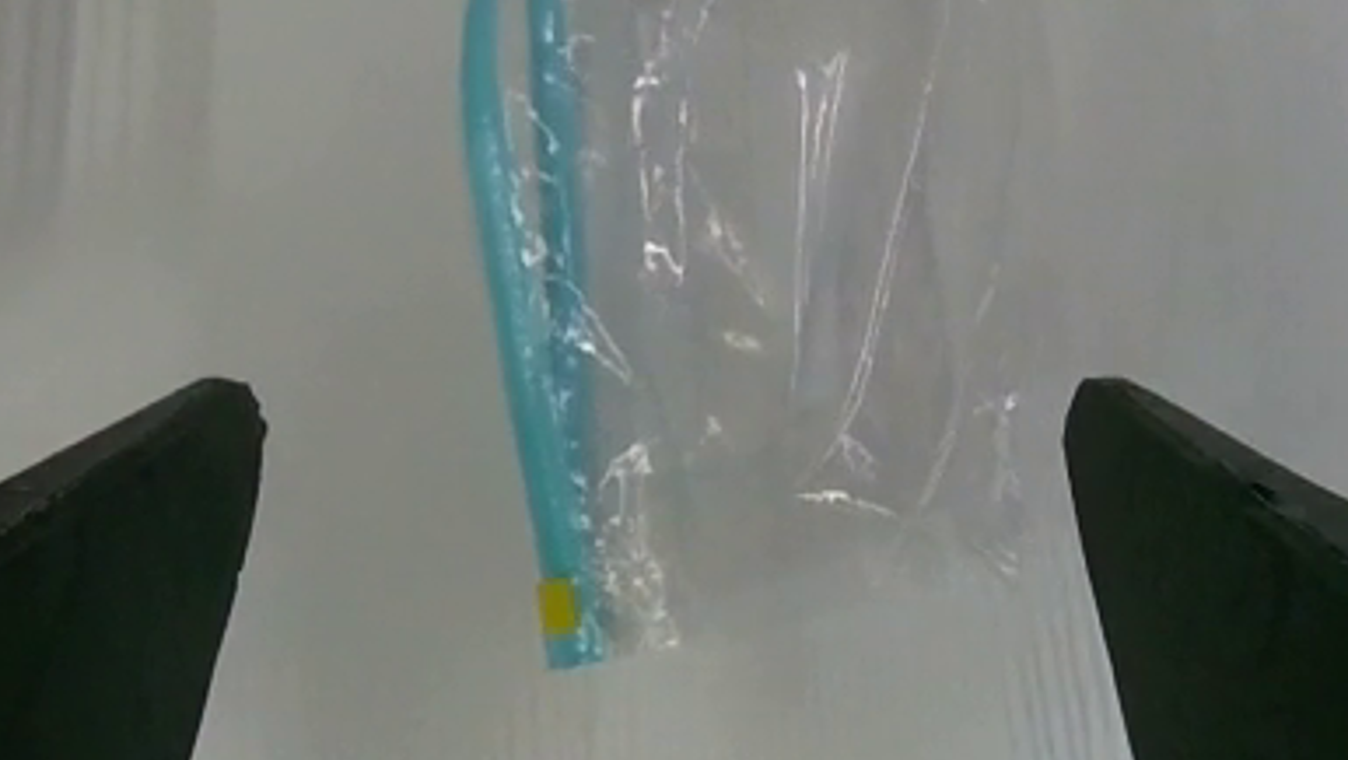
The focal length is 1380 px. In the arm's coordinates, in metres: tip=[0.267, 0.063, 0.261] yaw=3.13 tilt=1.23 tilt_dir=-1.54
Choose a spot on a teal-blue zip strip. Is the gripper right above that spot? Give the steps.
Teal-blue zip strip: pixel (519, 278)
Spot straight below the gripper: (775, 595)
Error right in the picture ≈ -0.067 m
Error up in the picture ≈ 0.082 m
Picture right, in the arm's axes = (cos(yaw), sin(yaw)) = (cos(3.13), sin(3.13)) = (-1.000, 0.012)
Picture up, in the arm's axes = (-sin(yaw), cos(yaw)) = (-0.012, -1.000)
Move = error right * picture right + error up * picture up = -0.067 * (-1.000, 0.012) + 0.082 * (-0.012, -1.000) = (0.066, -0.083) m
Target = tip + move = (0.267, 0.063) + (0.066, -0.083) = (0.333, -0.020) m
Length of the move = sqrt(0.066^2 + (-0.083)^2) = 0.106 m
Lined up (within 0.02 m)? 0.106 >= 0.02, so no
